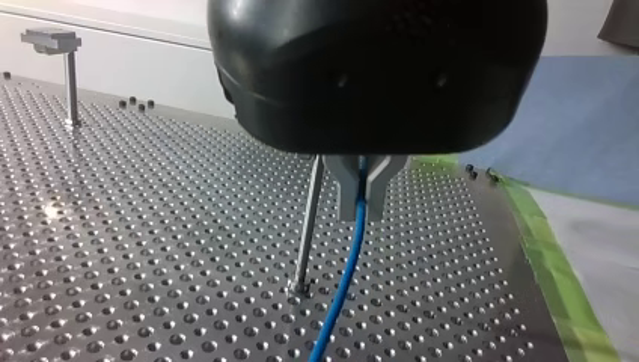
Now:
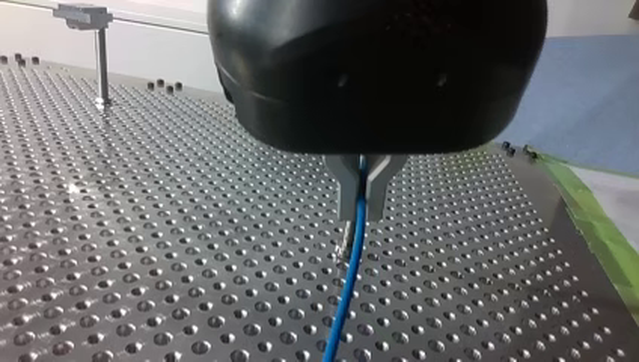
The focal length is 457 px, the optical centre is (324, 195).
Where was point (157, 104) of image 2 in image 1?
[127, 125]
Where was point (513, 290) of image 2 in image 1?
[454, 324]
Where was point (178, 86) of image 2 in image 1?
[150, 104]
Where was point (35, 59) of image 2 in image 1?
[6, 74]
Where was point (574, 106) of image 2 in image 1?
[541, 126]
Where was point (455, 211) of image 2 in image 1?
[410, 240]
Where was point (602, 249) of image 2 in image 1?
[546, 280]
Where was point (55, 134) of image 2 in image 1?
[20, 160]
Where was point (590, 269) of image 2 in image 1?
[532, 301]
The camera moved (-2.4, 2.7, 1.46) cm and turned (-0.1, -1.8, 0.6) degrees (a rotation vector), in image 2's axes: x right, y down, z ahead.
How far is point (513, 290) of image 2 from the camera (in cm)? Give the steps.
In image 1: (454, 324)
Lens distortion: small
With the camera's turn undone = (454, 324) rotated by (0.1, 1.8, -0.6) degrees = (471, 323)
Disparity in x = 471 − 513 = -42 px
Pixels from centre = 471 − 324 = 147 px
Depth = (focal length × move right − pixels from centre × move ahead) ÷ disparity = (457 × (-2.4) − 147 × 1.46) ÷ (-42) = (-1096.8 − 214.62) ÷ (-42) = -1311.42 ÷ (-42) = 31.2 cm
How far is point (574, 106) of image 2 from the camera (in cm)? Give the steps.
In image 1: (541, 126)
Lens distortion: small
With the camera's turn undone = (541, 126) rotated by (0.1, 1.8, -0.6) degrees = (558, 122)
Disparity in x = 558 − 574 = -16 px
Pixels from centre = 558 − 324 = 234 px
Depth = (focal length × move right − pixels from centre × move ahead) ÷ disparity = (457 × (-2.4) − 234 × 1.46) ÷ (-16) = (-1096.8 − 341.64) ÷ (-16) = -1438.44 ÷ (-16) = 89.9 cm
